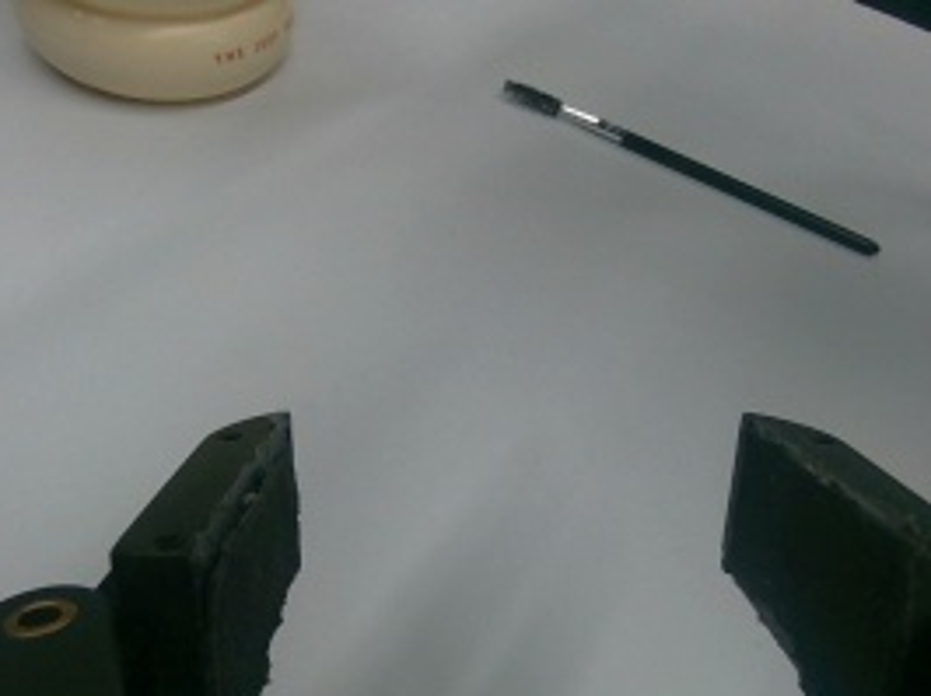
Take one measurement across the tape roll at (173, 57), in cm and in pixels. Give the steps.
True size ≈ 8.9 cm
Opposite edges: (36, 50), (285, 50)
Size in the image = 285 - 36 = 249 px
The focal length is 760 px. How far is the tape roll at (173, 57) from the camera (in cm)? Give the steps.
Depth = focal length * true size / size in the image = 760 * 8.9 / 249 = 27.2 cm
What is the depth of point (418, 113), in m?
0.31
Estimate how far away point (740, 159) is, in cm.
33.4
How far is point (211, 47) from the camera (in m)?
0.27
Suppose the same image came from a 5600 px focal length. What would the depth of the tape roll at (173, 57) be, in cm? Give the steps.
Depth = focal length * true size / size in the image = 5600 * 8.9 / 249 = 200.2 cm
